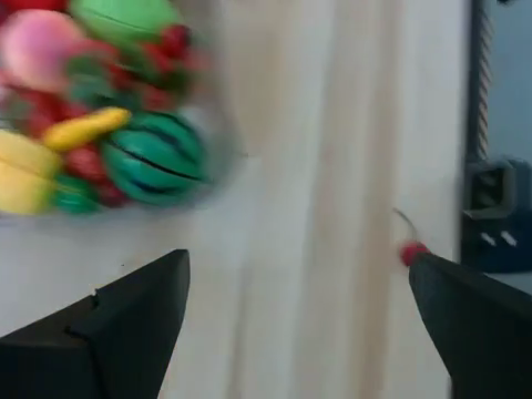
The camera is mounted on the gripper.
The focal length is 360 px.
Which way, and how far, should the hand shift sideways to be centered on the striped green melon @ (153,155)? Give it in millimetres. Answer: 79 mm to the left, approximately.
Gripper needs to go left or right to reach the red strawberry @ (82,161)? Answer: Left.
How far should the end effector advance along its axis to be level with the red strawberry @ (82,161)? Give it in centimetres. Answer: Approx. 12.5 cm.
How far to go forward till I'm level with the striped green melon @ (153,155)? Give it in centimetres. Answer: About 11.1 cm along the axis.
